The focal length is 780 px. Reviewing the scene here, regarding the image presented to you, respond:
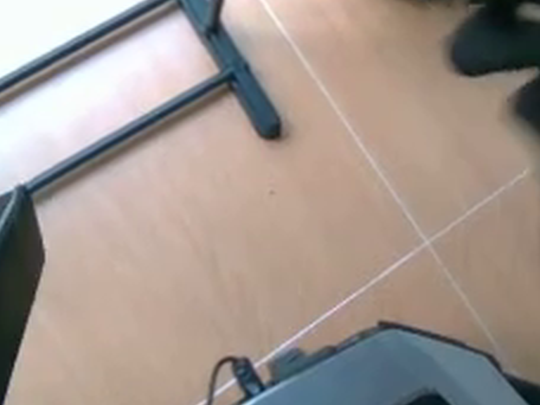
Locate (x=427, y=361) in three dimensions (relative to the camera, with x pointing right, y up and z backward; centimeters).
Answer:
(19.9, -20.1, -96.5)

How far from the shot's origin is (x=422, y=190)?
1.260m

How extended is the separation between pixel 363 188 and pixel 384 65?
212mm

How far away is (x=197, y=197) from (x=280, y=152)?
0.151m

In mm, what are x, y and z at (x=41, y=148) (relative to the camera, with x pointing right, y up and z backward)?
(-349, 82, -1188)

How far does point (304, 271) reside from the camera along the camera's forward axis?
121.0 centimetres

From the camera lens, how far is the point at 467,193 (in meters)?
1.270

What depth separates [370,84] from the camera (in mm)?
1279

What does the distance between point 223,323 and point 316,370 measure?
27.0cm

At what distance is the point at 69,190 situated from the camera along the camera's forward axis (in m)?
1.182

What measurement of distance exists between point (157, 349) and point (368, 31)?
619 millimetres

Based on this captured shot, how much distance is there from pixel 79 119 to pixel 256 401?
540 mm

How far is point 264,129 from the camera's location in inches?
48.08

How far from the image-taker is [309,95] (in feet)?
4.137

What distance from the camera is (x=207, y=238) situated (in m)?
1.198

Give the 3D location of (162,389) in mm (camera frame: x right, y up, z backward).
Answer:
(-162, -283, -1150)

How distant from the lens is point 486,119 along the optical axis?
1.298 metres

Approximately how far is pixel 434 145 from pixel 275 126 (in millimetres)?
267
